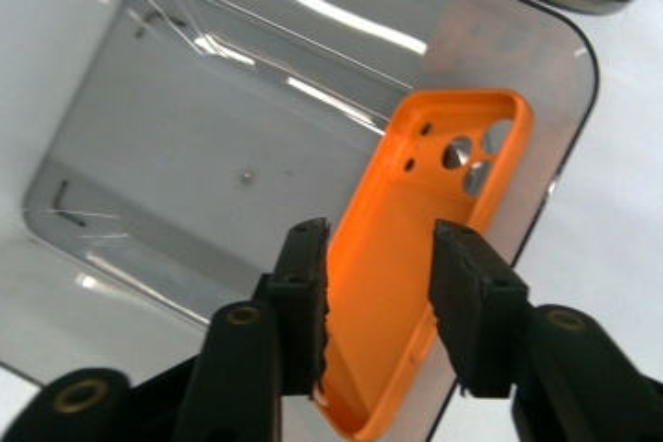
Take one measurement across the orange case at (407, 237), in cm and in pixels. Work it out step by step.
True span ~ 14.9 cm
Opposite edges: (323, 412), (479, 90)
Apparent span = sqrt((479 - 323)**2 + (412 - 90)**2) = 358 px
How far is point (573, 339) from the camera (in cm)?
6.3
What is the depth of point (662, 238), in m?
0.204
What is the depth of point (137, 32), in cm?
22.3
